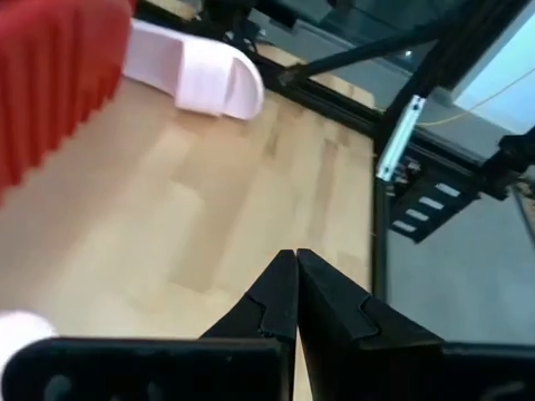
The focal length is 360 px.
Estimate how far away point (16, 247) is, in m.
0.34
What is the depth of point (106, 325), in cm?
32.0
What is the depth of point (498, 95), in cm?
236.9
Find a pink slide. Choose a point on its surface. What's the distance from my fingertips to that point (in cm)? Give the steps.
Where the fingertips would meet: pixel (284, 267), depth: about 11.0 cm
Pink slide: pixel (182, 62), depth: about 49.8 cm
Forward = object depth - fingertip depth = 49.8 - 11.0 = 38.8 cm
Right of the fingertips: about -10.5 cm
Down from the fingertips: about -21.5 cm
Total distance = sqrt(forward^2 + right^2 + down^2) = sqrt(38.8^2 + (-10.5)^2 + (-21.5)^2) = 45.6 cm
